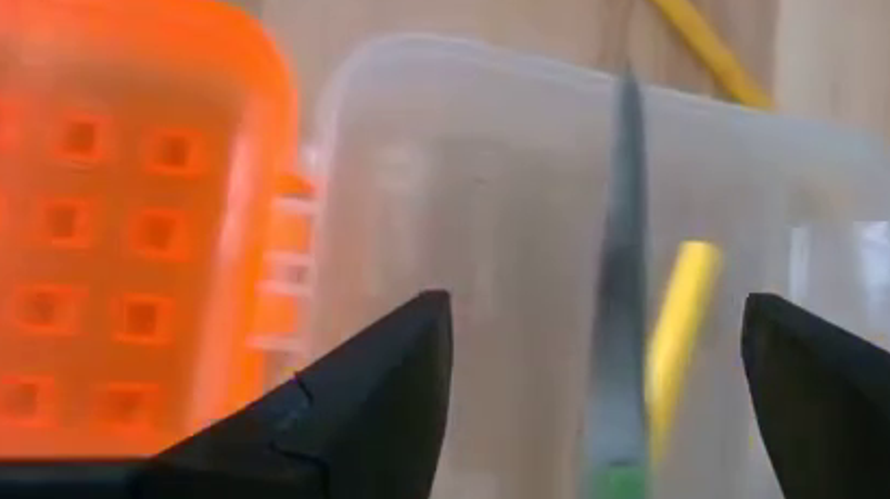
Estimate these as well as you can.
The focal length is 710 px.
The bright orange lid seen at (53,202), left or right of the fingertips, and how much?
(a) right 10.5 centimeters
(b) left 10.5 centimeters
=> (b) left 10.5 centimeters
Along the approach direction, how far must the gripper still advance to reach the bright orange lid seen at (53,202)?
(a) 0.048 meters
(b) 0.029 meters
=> (b) 0.029 meters
